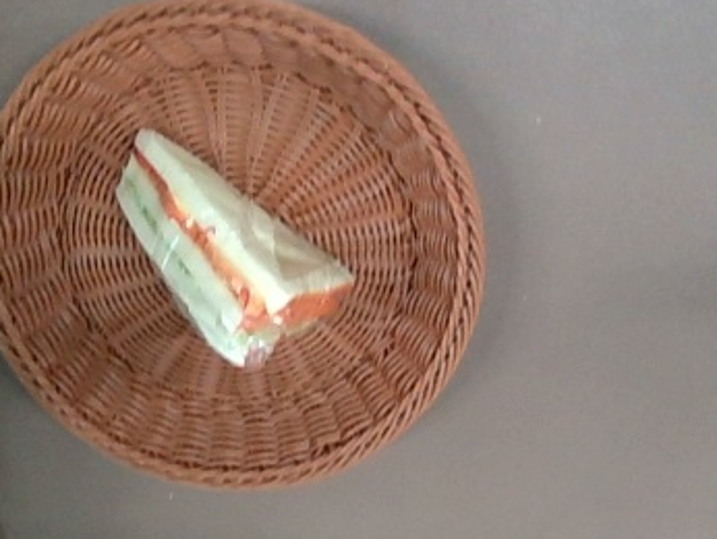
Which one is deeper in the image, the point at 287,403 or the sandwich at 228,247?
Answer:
The point at 287,403
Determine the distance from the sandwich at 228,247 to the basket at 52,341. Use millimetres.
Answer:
Approx. 135 mm
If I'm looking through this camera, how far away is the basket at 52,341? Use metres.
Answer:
Approx. 0.489 m
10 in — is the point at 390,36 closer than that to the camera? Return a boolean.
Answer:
False
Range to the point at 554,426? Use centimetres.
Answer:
Approx. 55.0 cm
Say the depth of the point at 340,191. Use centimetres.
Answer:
Approx. 49.8 cm
